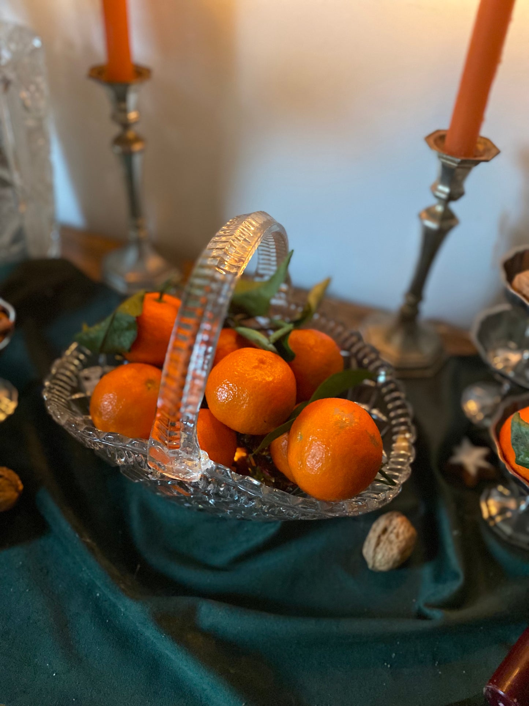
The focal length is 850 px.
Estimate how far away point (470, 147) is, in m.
0.55
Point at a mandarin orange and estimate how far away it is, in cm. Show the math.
Location: (334, 449)
Edges: (333, 500), (335, 398)
Apparent size = √((335 - 333)² + (500 - 398)²) = 102 px
Actual size ≈ 5.6 cm
Distance = focal length × actual size / apparent size = 850 × 5.6 / 102 = 46.7 cm
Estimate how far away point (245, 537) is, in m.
0.55
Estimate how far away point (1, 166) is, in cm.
68.5
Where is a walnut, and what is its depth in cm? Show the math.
Location: (389, 542)
Edges: (372, 570), (404, 517)
Apparent size = √((404 - 372)² + (570 - 517)²) = 62 px
Actual size ≈ 3.9 cm
Distance = focal length × actual size / apparent size = 850 × 3.9 / 62 = 53.5 cm
